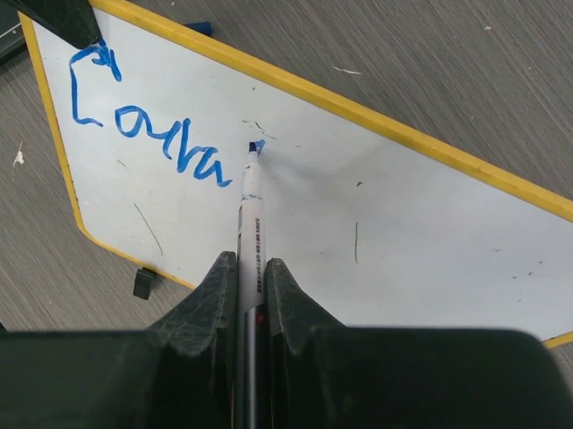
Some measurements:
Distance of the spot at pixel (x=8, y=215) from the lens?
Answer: About 322 millimetres.
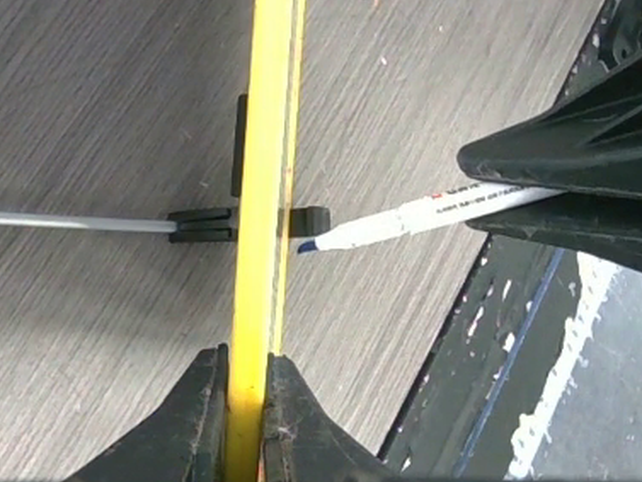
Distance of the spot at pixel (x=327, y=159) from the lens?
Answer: About 367 millimetres.
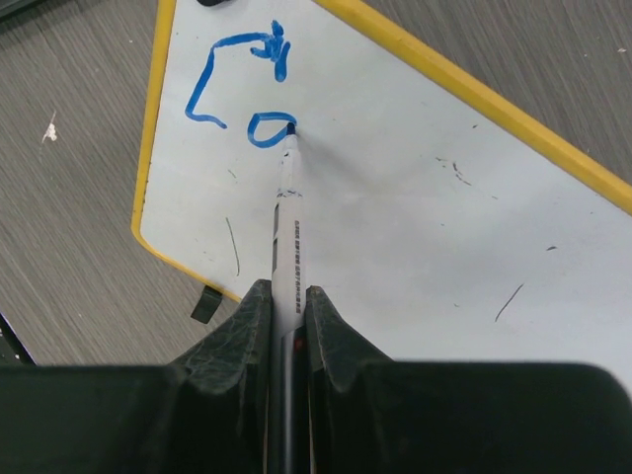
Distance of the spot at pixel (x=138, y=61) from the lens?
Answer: About 287 millimetres.
